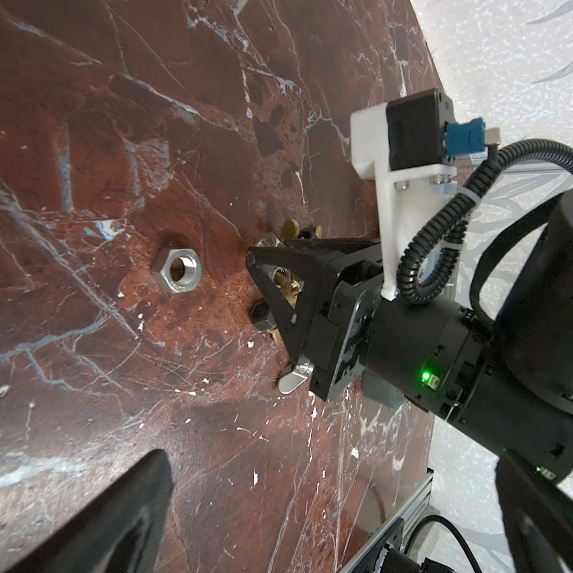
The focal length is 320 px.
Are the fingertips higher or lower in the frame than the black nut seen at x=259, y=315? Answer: Lower
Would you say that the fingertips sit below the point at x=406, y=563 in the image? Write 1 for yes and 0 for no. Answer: 0
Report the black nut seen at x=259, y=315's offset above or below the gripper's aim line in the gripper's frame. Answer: Down by 0.041 m
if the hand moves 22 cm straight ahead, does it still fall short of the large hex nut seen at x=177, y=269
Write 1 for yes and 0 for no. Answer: 0
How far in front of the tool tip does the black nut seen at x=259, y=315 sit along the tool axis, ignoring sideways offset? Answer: About 0.146 m
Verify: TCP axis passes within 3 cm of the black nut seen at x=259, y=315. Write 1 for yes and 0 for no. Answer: 0
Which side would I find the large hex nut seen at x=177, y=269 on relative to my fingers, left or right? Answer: Left
